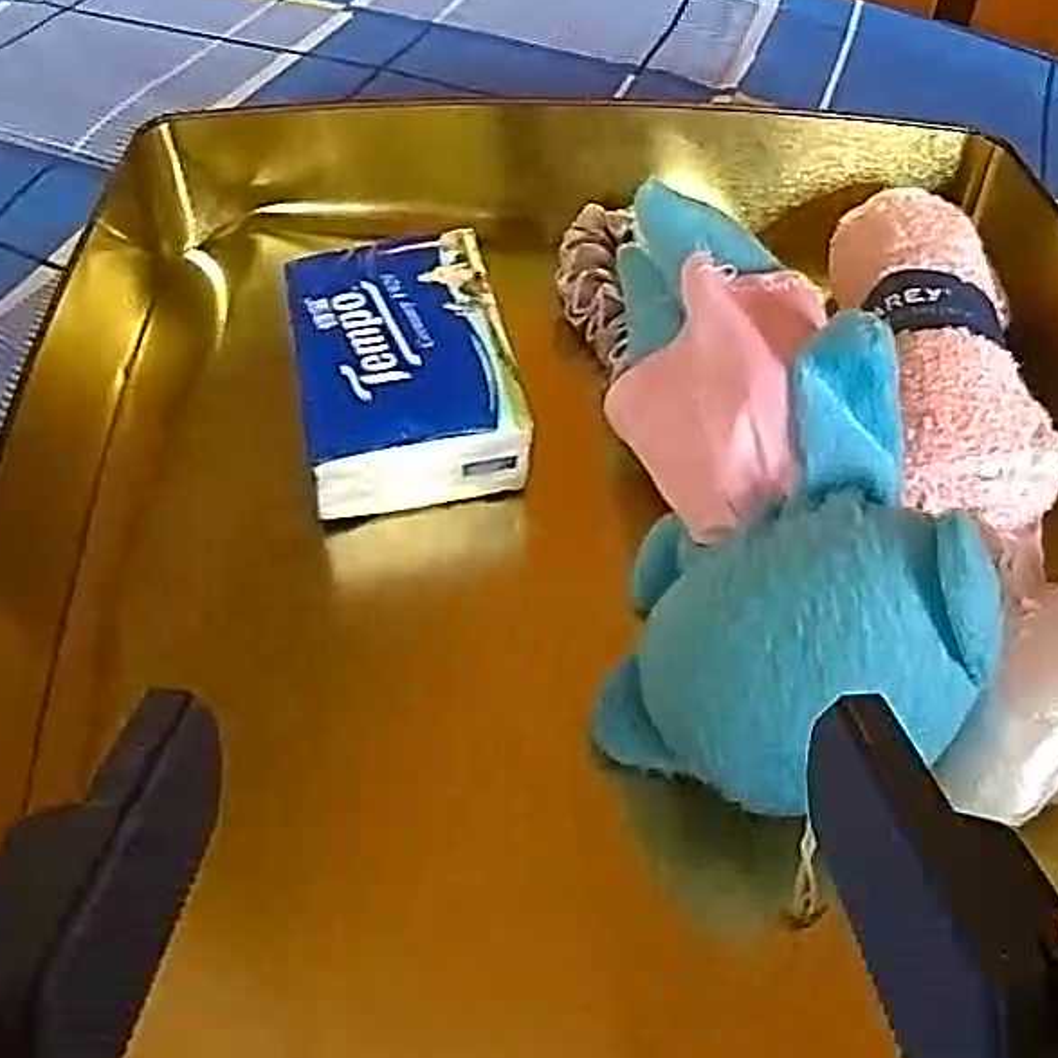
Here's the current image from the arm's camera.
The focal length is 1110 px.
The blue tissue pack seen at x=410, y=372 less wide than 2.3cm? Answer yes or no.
no

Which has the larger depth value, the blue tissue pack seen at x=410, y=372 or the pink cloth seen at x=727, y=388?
blue tissue pack

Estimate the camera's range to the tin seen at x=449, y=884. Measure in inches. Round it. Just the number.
8

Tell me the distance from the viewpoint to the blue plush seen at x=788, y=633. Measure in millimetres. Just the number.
190

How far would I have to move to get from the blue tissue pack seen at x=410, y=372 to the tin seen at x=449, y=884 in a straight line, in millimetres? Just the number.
118

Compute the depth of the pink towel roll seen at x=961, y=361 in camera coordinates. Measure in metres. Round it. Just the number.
0.26

